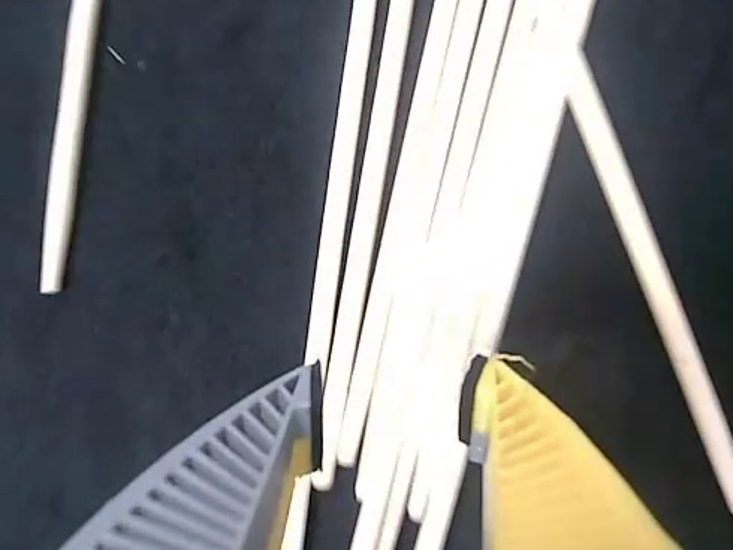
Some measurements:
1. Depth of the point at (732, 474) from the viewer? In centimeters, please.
around 15.3 centimeters
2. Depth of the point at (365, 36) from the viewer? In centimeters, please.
around 15.8 centimeters
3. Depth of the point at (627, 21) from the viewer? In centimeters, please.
around 15.3 centimeters
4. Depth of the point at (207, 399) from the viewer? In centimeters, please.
around 16.4 centimeters
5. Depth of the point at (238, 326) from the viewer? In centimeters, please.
around 16.3 centimeters
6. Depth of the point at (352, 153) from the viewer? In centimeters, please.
around 15.8 centimeters
